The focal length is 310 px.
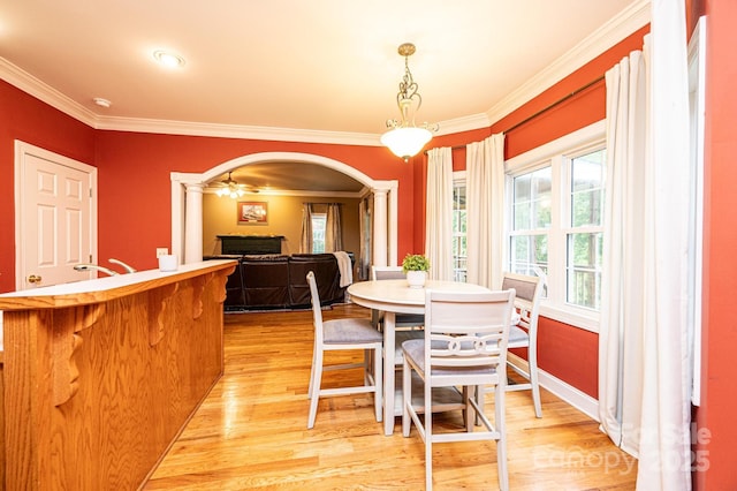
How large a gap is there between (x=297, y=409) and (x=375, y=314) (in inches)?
33.7

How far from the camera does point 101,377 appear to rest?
120 cm

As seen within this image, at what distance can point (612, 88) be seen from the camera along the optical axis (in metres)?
1.89

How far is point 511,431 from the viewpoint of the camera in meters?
1.94

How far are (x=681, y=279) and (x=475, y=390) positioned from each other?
129cm

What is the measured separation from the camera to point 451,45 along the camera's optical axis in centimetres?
218

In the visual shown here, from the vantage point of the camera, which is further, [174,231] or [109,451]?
[174,231]

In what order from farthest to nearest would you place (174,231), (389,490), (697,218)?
(174,231), (389,490), (697,218)

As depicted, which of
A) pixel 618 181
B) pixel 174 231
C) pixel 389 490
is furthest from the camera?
pixel 174 231

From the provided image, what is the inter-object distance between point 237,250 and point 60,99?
583cm

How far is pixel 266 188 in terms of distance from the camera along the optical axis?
846 cm

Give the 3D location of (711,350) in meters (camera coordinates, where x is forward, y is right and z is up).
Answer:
(1.03, 1.13, -0.35)

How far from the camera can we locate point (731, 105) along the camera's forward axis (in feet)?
3.10

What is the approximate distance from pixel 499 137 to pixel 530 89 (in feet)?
1.52

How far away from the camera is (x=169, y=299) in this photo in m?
1.72

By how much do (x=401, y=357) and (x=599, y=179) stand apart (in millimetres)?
1915

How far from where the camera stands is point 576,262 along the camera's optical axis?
8.02 ft

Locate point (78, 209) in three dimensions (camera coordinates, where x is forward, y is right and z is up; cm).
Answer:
(323, -300, 38)

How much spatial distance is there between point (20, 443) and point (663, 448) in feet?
7.08

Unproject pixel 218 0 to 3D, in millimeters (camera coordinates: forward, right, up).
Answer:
(1776, -854, 1391)

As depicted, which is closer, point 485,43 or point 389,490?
point 389,490

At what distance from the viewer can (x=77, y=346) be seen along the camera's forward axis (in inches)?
39.6
